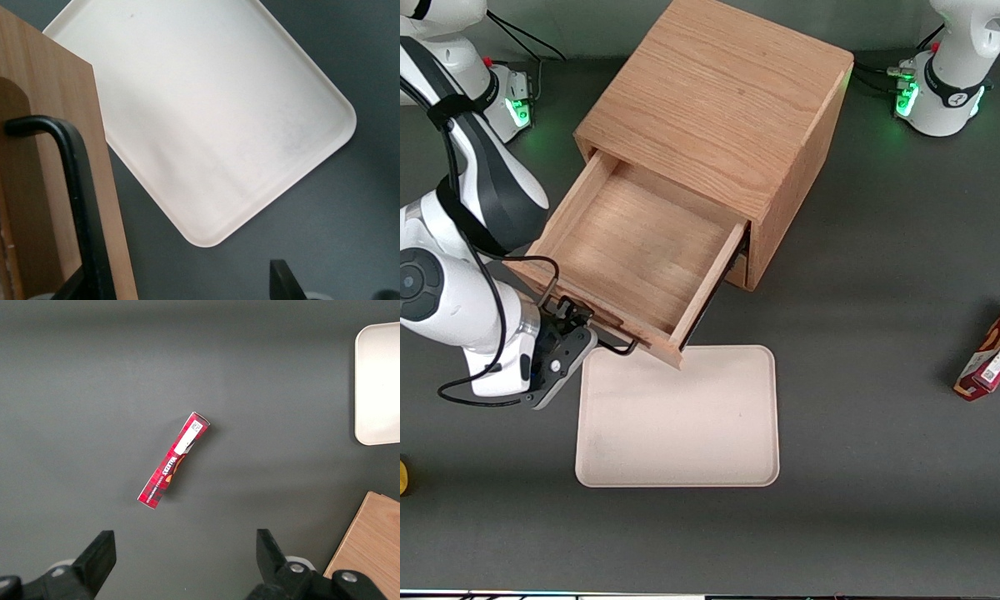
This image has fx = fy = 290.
The gripper tips — how far from the black handle @ 82,211?
1: 2.6 cm
2: 4.0 cm
3: 6.2 cm
4: 1.6 cm
3: 6.2 cm
